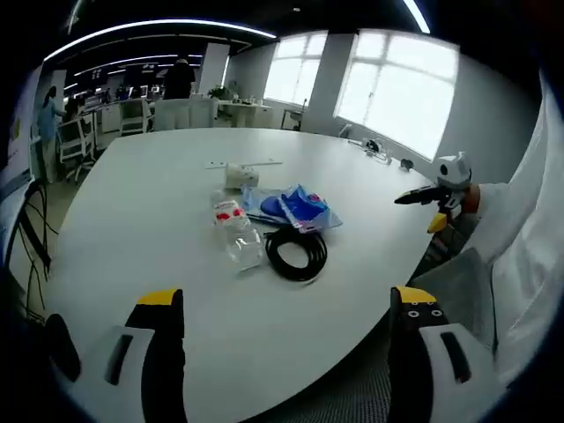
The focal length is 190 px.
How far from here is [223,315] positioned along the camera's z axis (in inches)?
8.04

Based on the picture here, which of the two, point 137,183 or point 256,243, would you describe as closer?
point 256,243

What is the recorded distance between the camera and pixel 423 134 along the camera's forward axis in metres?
1.74

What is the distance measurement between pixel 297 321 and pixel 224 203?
225 mm

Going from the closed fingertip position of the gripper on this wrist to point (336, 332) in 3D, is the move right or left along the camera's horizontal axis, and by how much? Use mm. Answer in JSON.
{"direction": "right", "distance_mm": 72}

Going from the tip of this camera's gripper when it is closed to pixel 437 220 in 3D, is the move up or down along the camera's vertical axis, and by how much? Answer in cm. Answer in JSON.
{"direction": "up", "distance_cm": 3.1}

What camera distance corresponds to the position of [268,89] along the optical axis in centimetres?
400.2

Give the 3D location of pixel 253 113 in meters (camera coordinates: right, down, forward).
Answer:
(-0.647, -1.844, 3.209)

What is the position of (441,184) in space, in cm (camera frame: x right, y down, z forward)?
(35.4, -5.6, 31.5)

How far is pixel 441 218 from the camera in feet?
0.74

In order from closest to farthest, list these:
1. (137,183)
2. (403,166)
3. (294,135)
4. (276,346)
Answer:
(276,346)
(137,183)
(294,135)
(403,166)

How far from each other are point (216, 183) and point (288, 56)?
4422mm

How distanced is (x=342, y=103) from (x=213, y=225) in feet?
9.95

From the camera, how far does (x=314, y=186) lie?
58.2cm

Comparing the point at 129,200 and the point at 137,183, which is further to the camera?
the point at 137,183

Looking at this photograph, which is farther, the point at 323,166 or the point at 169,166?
the point at 323,166

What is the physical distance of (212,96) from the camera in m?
2.95

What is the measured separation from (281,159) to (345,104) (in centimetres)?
253.9

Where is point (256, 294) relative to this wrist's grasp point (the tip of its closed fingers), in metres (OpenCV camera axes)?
(-0.040, 0.072, 0.120)

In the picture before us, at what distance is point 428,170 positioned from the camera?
1.78 m

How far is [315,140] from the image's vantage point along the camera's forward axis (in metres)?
1.24

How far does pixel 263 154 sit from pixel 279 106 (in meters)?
3.69

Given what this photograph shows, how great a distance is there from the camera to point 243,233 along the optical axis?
27.2cm

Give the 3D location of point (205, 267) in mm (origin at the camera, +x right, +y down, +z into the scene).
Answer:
(-126, 91, 259)

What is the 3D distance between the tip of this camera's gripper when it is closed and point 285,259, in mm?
191

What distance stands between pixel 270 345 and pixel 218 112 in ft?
19.02

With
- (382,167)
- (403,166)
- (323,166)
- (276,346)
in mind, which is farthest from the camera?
(403,166)
